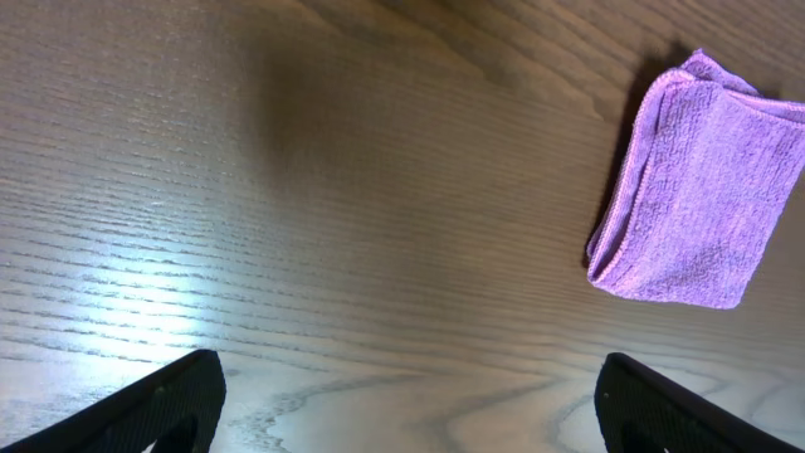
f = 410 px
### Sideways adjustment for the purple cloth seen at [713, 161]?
Should be 21.1 centimeters right.

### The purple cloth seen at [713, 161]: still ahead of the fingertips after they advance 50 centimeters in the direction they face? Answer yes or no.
no

